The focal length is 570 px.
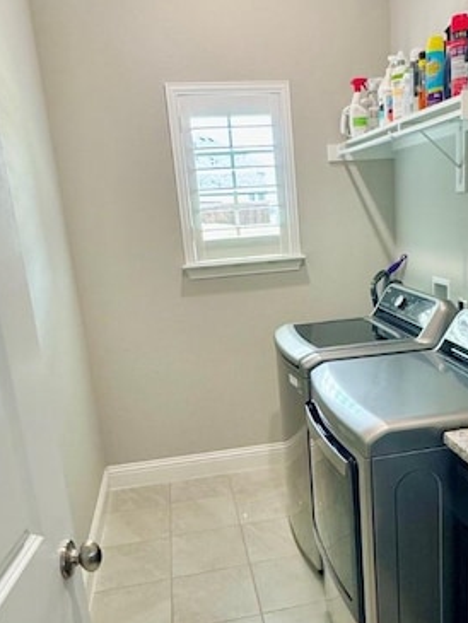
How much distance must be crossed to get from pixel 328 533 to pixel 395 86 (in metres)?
1.65

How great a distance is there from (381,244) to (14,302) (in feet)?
7.94

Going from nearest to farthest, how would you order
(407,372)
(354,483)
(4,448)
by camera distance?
(4,448), (354,483), (407,372)

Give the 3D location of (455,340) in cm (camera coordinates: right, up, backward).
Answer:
(77, -10, -187)

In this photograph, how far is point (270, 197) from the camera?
2.96 metres

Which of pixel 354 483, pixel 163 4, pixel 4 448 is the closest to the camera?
pixel 4 448

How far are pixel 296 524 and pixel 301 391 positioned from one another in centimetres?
68

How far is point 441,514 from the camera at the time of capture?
1.35 meters

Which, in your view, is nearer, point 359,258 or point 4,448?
point 4,448

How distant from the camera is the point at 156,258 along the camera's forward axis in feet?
9.68

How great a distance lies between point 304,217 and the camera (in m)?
2.99

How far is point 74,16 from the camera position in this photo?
2740 millimetres

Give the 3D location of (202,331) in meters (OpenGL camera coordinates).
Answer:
(-0.14, -0.12, -3.02)

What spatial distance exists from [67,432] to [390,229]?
189 cm

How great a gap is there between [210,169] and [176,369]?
103 centimetres

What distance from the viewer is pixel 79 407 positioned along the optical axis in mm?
2597

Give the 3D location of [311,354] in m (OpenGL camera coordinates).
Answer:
(0.30, -0.16, -2.04)

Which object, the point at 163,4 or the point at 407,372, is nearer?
the point at 407,372

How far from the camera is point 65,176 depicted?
284 centimetres

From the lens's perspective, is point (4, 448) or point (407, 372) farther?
point (407, 372)

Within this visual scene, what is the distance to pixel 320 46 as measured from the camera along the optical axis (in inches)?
113

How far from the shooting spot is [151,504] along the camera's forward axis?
2948 millimetres

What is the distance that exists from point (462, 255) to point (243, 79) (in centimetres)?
136
